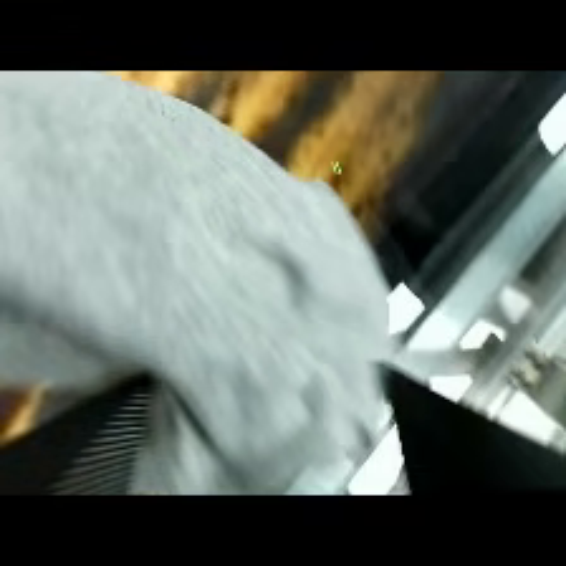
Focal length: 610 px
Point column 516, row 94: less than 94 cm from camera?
yes
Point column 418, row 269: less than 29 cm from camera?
no
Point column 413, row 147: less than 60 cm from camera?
yes
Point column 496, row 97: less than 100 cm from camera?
yes
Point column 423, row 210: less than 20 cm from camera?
no
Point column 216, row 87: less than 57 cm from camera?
yes
